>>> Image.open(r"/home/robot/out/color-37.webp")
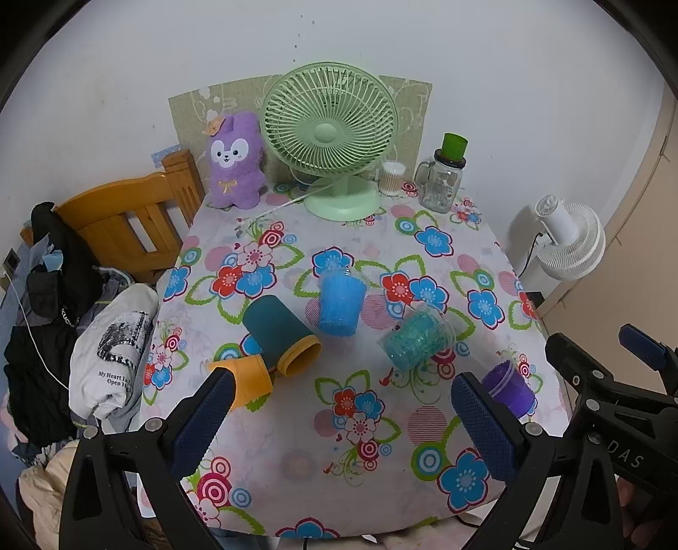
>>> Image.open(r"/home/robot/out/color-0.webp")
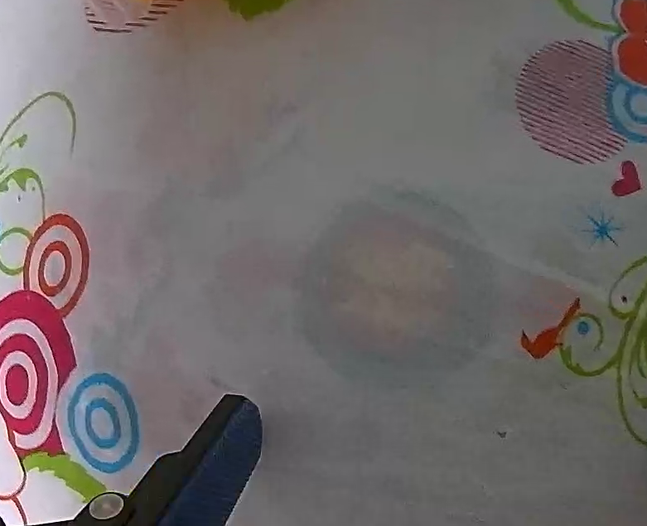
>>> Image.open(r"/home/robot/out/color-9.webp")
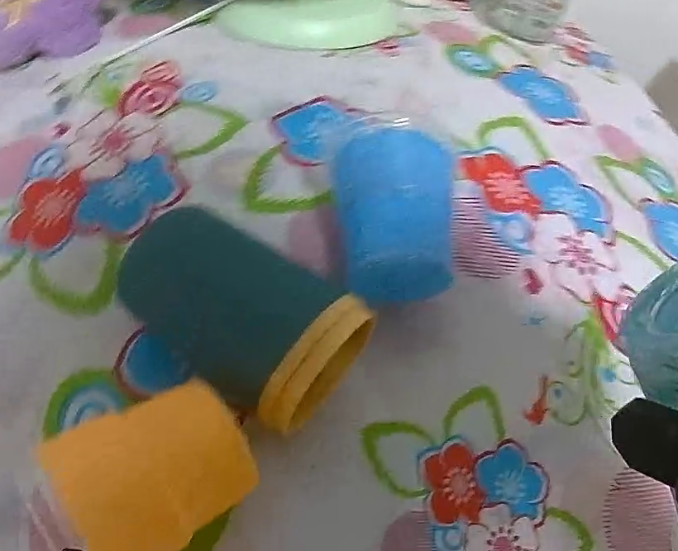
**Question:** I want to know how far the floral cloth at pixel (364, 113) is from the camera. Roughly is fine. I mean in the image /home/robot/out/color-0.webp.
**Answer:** ~13 centimetres

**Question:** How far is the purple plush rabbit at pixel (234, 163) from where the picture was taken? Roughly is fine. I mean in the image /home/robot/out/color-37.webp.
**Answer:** ~47 centimetres

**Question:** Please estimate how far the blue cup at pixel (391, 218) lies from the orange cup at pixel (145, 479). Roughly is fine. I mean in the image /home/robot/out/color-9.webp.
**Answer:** ~16 centimetres

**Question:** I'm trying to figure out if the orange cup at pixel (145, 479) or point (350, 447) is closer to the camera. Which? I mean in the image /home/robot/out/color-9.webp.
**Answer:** the orange cup at pixel (145, 479)

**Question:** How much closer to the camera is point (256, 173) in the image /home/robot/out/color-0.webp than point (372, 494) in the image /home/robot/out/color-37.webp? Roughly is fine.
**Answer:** 12 centimetres

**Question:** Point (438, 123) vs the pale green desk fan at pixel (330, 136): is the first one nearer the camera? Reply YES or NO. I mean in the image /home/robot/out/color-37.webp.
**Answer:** NO

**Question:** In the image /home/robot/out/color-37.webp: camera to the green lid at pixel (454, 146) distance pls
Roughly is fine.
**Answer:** ~44 centimetres

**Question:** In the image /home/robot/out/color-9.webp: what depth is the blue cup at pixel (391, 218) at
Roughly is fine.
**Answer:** ~24 centimetres

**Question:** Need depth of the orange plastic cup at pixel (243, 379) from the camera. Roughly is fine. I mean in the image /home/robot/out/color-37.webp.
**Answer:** ~29 centimetres

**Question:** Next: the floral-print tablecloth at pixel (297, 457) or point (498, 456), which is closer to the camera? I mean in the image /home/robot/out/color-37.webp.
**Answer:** point (498, 456)

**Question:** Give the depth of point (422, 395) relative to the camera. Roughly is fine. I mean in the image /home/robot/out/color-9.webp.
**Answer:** ~25 centimetres

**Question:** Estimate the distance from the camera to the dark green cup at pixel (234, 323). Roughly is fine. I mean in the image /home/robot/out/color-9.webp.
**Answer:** ~20 centimetres

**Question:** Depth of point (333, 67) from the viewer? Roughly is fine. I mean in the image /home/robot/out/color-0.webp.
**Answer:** ~13 centimetres

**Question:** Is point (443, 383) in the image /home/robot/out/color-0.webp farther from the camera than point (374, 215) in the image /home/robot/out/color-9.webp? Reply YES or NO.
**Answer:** NO

